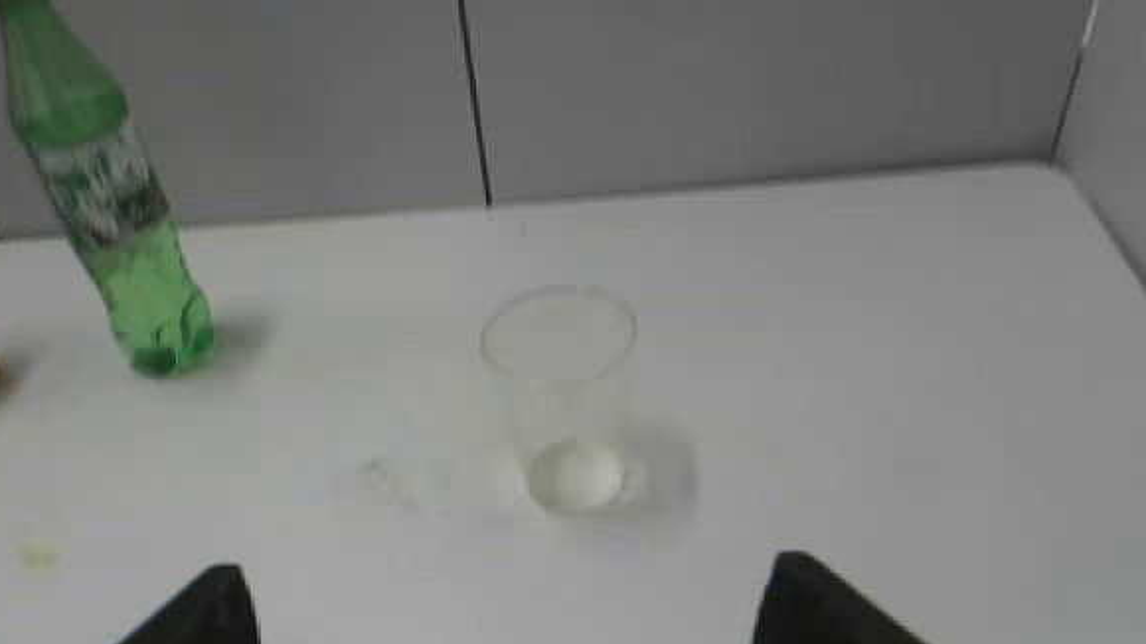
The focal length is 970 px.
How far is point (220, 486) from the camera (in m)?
0.53
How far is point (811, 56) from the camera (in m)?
0.62
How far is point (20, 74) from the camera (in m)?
0.50
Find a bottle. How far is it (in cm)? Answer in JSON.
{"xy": [68, 107], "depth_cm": 50.5}
